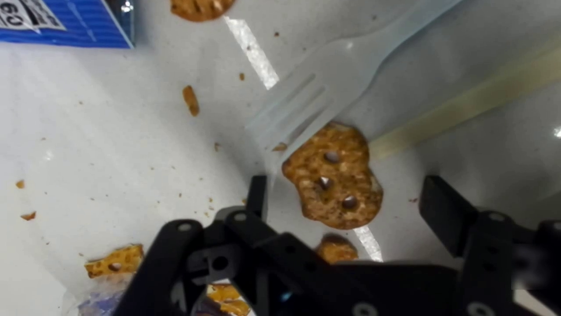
Q: How far do you reckon the pretzel at (339, 174) is from the bench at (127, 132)?
[A] 25.5 centimeters [B] 39.8 centimeters [C] 16.3 centimeters [D] 10.5 centimeters
A: [D]
Q: How wide do my fingers need to spread to hold the pretzel?
[A] 5.5 centimeters [B] 3.7 centimeters
A: [B]
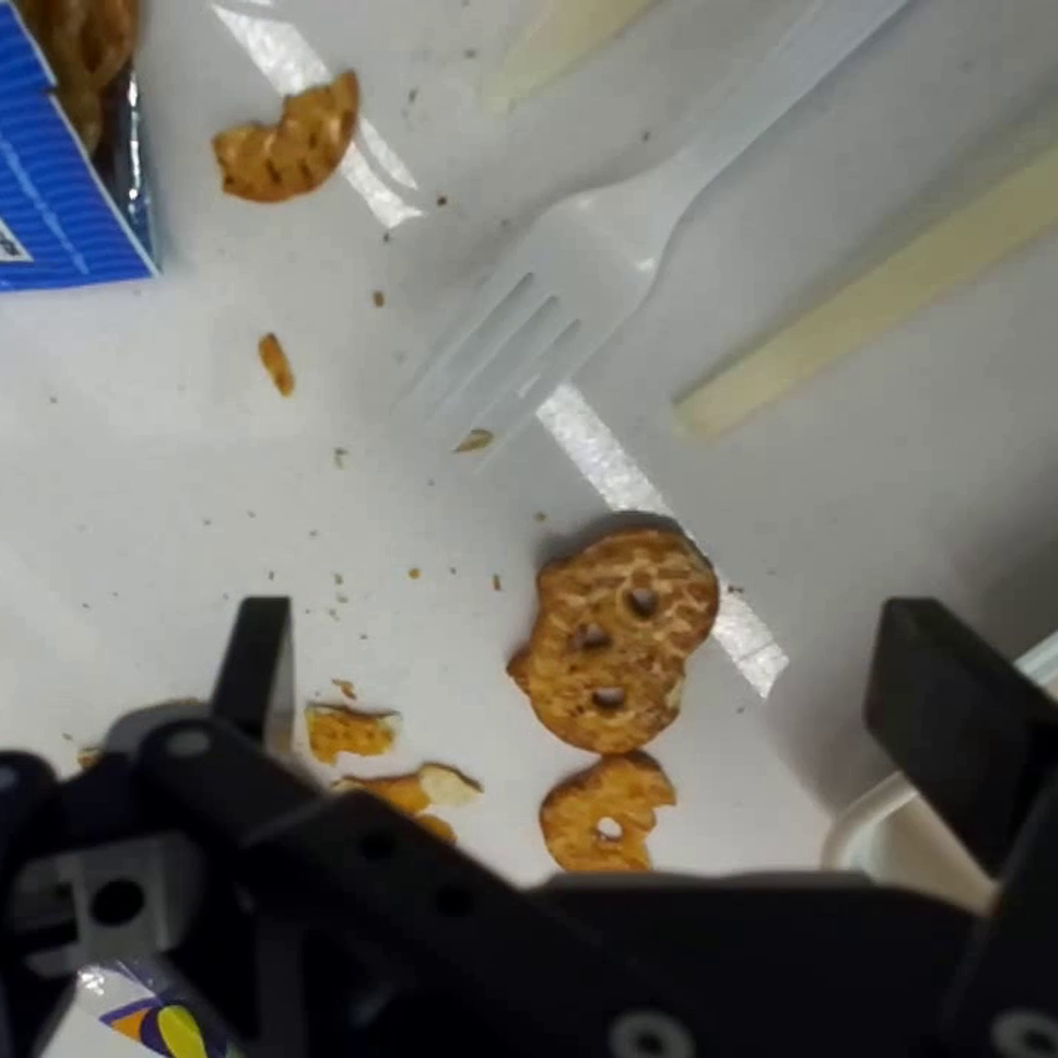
Q: How wide do my fingers need to spread to hold the pretzel fragment?
[A] 2.8 centimeters [B] 1.6 centimeters [C] 4.9 centimeters
A: [B]
